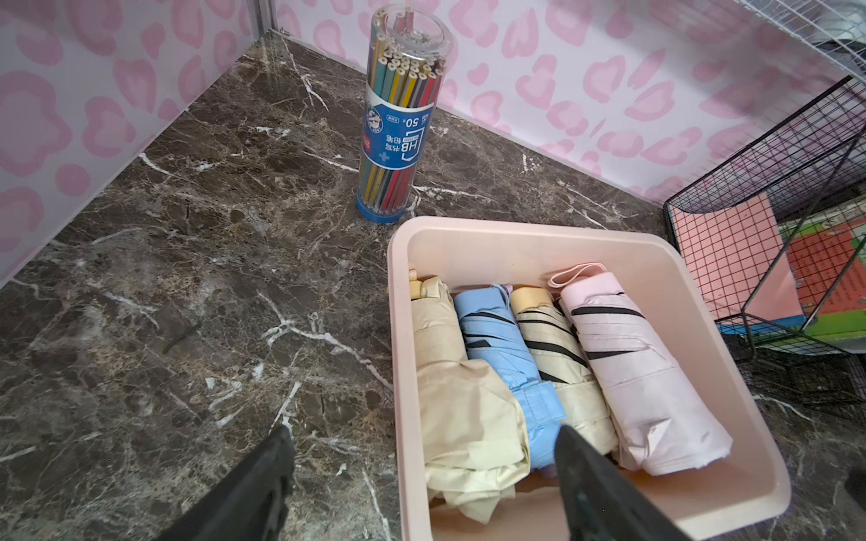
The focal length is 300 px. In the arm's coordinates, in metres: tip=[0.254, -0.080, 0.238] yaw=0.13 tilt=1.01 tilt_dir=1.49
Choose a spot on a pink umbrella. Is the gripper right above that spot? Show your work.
Pink umbrella: at (627, 355)
Spot straight below the gripper: (346, 446)
Offset right in the image ≈ 0.215 m
Offset up in the image ≈ 0.063 m
Image right, in the arm's axes = (cos(yaw), sin(yaw)) = (cos(0.13), sin(0.13)) = (0.992, 0.130)
Image up, in the arm's axes = (-sin(yaw), cos(yaw)) = (-0.130, 0.992)
Move = offset right × image right + offset up × image up = 0.215 × (0.992, 0.130) + 0.063 × (-0.130, 0.992) = (0.205, 0.090) m
Target = tip + move = (0.254, -0.080) + (0.205, 0.090) = (0.459, 0.010) m
Distance to move = √(0.205² + 0.090²) = 0.224 m
Lined up (within 0.02 m)? 0.224 ≥ 0.02, so no
